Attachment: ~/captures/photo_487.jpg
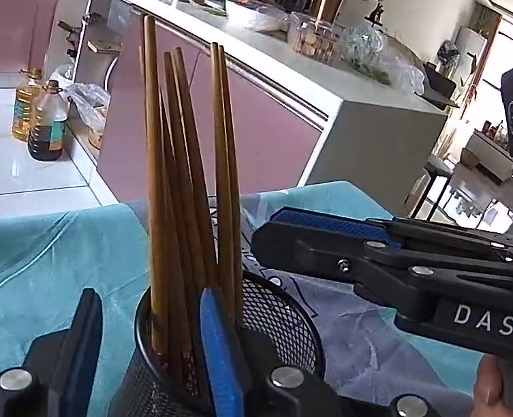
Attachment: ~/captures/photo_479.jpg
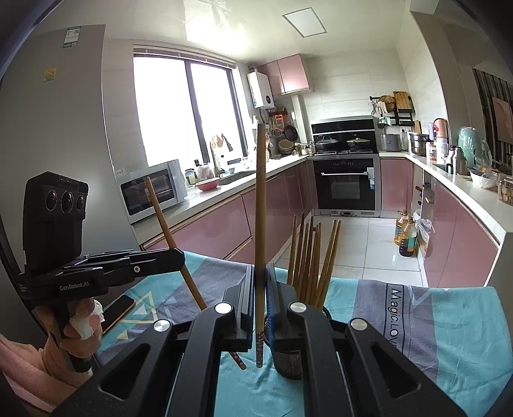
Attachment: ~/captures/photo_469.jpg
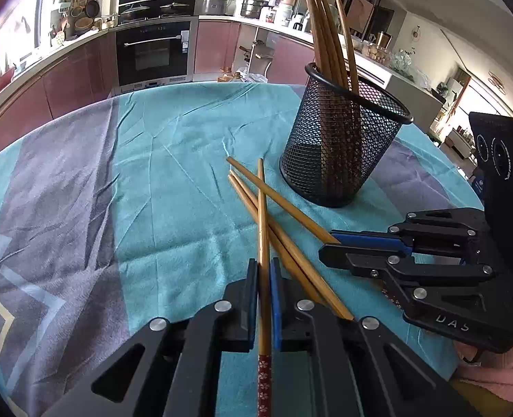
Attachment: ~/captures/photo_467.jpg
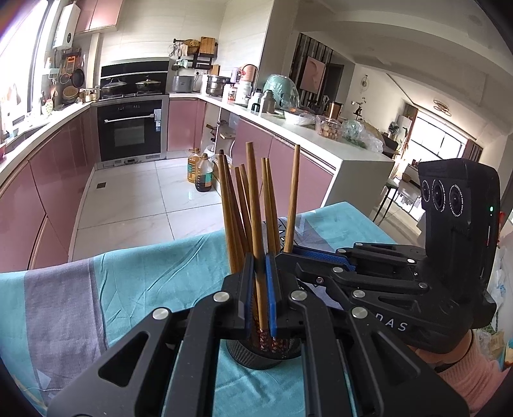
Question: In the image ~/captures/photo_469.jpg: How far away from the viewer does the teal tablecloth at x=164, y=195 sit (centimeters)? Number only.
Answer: 15.0

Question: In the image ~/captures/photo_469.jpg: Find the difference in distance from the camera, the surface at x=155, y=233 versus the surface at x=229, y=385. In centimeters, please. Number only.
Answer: 4.7

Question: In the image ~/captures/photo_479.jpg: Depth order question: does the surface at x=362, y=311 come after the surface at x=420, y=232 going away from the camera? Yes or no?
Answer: No

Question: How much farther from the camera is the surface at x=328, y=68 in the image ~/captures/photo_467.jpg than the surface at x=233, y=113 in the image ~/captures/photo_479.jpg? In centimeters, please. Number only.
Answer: 83.0

